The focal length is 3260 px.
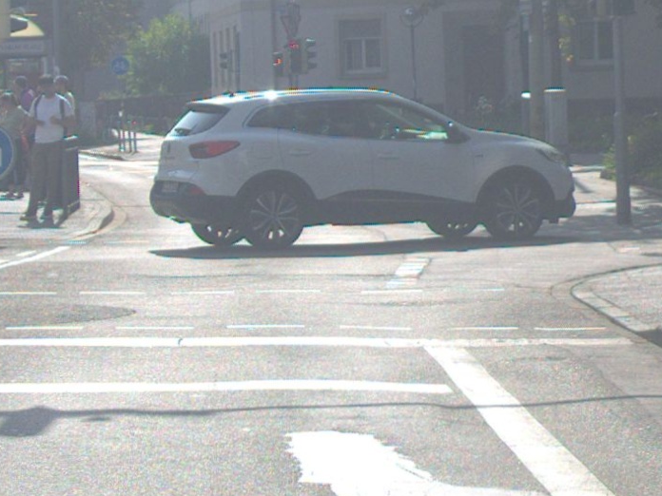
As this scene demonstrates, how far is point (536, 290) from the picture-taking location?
25540 millimetres

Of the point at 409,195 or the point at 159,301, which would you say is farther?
the point at 409,195

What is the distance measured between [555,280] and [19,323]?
20.3 feet

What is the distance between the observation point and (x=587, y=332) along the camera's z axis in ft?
71.2

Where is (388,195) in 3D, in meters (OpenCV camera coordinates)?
(0.59, -0.54, 33.23)

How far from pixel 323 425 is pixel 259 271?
13003 millimetres

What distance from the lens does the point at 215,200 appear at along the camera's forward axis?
32.6 metres

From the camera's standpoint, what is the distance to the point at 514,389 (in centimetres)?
1766

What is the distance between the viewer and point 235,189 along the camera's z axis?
107 feet

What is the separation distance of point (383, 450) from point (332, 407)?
6.05 feet

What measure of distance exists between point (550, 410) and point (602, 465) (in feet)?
7.93

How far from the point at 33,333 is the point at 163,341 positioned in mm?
1183

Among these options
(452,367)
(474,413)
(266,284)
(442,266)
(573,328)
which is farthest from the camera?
(442,266)

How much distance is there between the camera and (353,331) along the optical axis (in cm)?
2138

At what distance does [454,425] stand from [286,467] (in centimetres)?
193

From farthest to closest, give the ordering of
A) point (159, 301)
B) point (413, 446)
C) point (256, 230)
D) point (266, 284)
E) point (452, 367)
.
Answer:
1. point (256, 230)
2. point (266, 284)
3. point (159, 301)
4. point (452, 367)
5. point (413, 446)

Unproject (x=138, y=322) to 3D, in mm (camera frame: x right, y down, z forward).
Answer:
(-1322, 511, 22404)

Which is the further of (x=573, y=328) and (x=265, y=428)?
(x=573, y=328)

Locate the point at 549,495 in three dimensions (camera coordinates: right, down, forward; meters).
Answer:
(0.87, 0.98, 13.02)

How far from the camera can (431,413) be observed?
53.1ft

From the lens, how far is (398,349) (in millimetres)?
19809

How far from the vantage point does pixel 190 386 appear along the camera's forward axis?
57.8 feet

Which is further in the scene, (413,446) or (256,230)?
(256,230)
